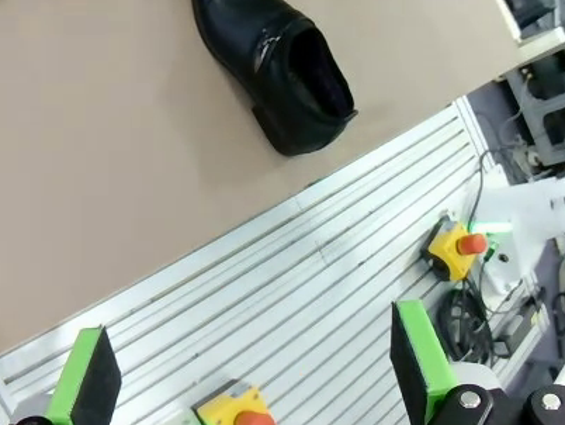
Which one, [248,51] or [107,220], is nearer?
[107,220]

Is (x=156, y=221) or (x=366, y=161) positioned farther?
(x=366, y=161)

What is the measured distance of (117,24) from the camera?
19.10 inches

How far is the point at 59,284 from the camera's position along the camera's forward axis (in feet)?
1.39

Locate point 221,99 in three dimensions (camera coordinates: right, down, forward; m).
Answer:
(-0.066, -0.123, 0.544)

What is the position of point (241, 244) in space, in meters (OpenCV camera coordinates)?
(-0.056, 0.043, 0.691)

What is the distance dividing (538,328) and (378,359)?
20.53 inches

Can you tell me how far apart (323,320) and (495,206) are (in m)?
0.42

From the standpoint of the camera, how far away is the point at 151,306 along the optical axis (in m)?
0.61

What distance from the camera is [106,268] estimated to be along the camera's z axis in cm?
45.1

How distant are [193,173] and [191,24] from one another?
0.17m

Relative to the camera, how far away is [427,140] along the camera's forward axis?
0.94 meters

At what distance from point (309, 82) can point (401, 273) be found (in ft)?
1.45

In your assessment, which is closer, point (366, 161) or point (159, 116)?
point (159, 116)

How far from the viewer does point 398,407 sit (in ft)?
2.69

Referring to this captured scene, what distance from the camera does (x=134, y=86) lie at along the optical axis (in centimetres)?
48.9

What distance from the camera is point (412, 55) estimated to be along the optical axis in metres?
0.75

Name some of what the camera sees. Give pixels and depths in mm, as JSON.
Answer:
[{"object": "white slatted panel", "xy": [287, 286], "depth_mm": 725}]
